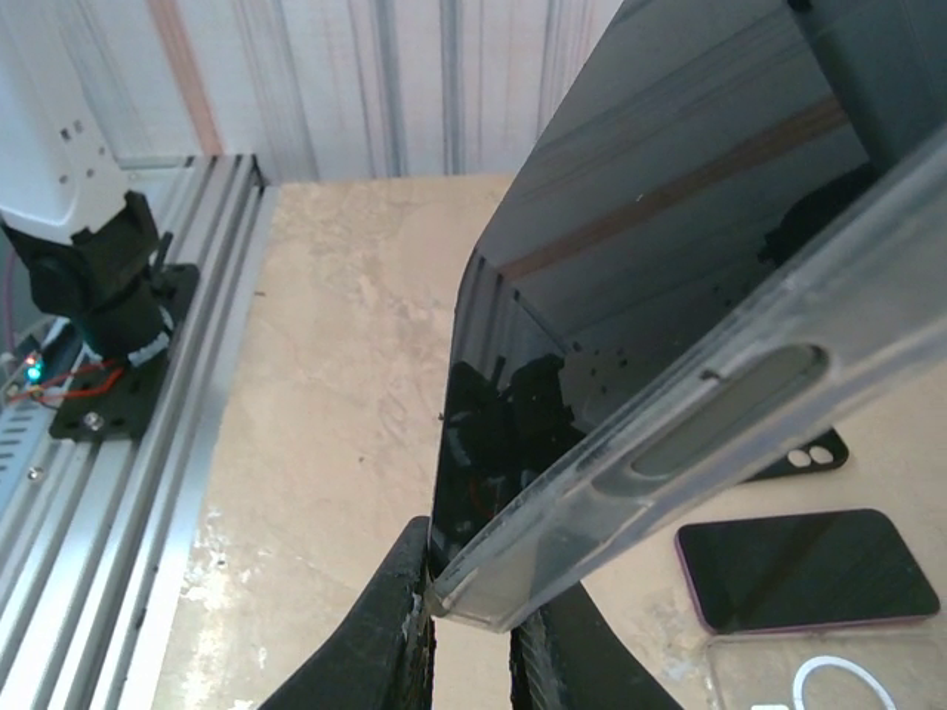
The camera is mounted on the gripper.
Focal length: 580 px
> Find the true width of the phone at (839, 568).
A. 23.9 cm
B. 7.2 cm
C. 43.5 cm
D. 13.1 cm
B
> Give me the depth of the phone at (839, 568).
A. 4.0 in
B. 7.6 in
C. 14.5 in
C
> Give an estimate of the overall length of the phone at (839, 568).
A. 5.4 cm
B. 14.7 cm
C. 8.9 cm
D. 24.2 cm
B
